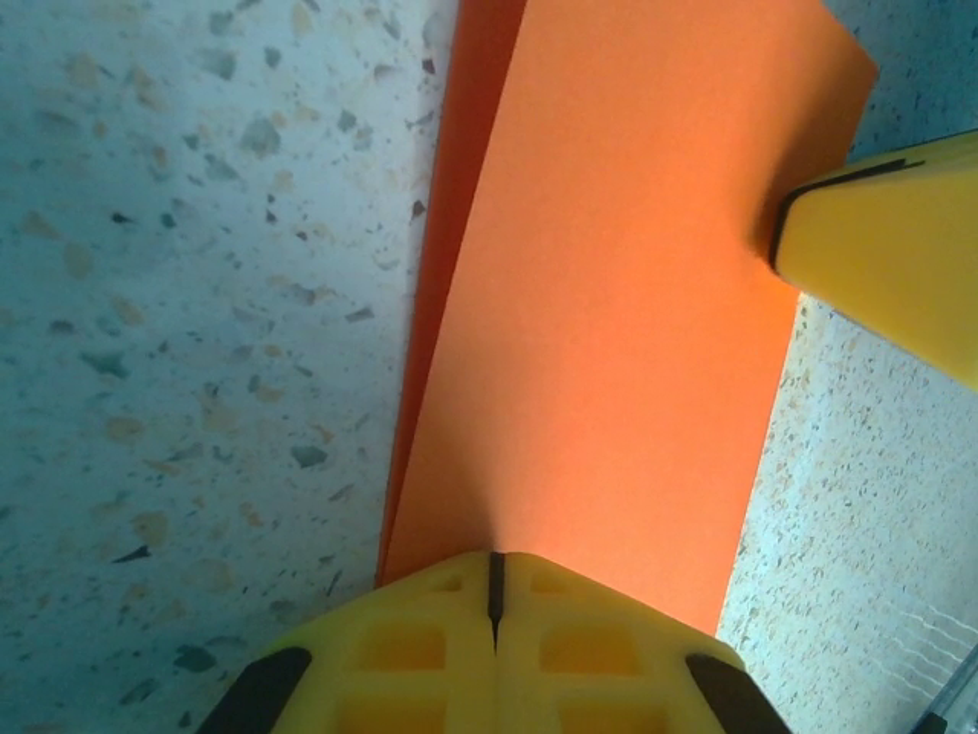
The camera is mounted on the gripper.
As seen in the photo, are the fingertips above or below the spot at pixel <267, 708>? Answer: above
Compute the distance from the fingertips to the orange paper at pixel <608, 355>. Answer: 4.0 centimetres
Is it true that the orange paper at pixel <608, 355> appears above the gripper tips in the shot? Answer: yes
